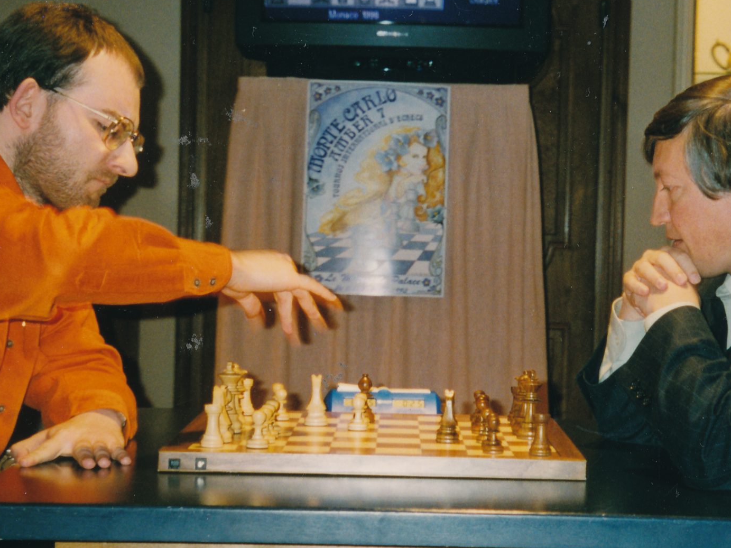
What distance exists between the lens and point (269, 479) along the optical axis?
1.31 metres

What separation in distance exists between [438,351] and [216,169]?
130 centimetres

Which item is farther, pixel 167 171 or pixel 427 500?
pixel 167 171

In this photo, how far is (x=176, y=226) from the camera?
392 centimetres

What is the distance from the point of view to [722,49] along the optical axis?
12.7 feet

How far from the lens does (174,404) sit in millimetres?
3942

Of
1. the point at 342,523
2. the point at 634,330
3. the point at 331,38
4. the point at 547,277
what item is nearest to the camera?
the point at 342,523

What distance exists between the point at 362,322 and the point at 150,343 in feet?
3.55

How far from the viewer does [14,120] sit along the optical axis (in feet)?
5.76

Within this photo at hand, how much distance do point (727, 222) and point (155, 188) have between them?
9.35 ft

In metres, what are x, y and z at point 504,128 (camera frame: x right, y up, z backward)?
(0.50, 0.52, -3.23)

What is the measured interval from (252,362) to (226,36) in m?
1.44

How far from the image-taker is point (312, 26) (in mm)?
3221

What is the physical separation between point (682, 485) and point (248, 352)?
85.7 inches

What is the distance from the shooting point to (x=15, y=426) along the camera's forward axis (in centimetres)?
187

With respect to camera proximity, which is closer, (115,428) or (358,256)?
(115,428)

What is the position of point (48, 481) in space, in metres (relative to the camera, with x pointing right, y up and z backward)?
(-0.43, -0.29, -1.29)

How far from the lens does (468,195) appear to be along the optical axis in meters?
3.24

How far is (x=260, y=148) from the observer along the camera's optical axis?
3315 mm

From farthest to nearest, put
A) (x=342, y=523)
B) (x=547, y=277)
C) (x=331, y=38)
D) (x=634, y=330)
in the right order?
(x=547, y=277), (x=331, y=38), (x=634, y=330), (x=342, y=523)

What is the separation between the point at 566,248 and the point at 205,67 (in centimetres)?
168

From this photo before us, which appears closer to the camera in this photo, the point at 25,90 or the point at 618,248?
the point at 25,90

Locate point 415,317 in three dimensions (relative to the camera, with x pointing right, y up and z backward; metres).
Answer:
(0.18, -0.16, -3.26)
